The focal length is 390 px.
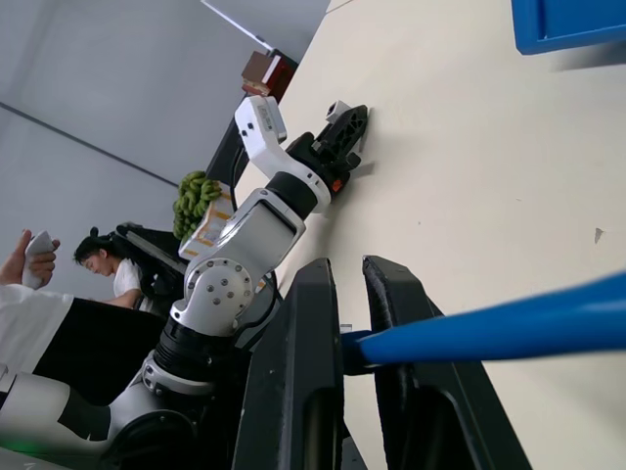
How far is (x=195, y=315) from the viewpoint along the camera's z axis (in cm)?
31.4

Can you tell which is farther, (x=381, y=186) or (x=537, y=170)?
(x=381, y=186)

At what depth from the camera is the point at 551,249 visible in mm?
181

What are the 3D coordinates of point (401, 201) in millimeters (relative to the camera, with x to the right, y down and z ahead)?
(71, -25, 293)

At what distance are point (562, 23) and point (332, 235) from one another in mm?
231

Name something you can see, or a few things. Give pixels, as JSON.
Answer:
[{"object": "cable", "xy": [489, 332]}]

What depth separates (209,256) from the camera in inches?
12.44

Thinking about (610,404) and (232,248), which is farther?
(232,248)

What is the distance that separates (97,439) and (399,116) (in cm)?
35.7

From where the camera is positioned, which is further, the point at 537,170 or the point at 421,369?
the point at 537,170

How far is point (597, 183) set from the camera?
174mm

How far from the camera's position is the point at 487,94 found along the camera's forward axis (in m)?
0.253

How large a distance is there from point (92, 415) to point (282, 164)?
254 millimetres

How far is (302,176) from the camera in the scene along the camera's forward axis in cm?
33.8

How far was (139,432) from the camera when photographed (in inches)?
11.66

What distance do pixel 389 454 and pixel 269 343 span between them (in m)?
0.032

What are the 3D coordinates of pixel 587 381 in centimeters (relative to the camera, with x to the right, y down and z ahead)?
(11.0, 5.8, 15.0)

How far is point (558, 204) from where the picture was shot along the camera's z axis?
18.6 cm
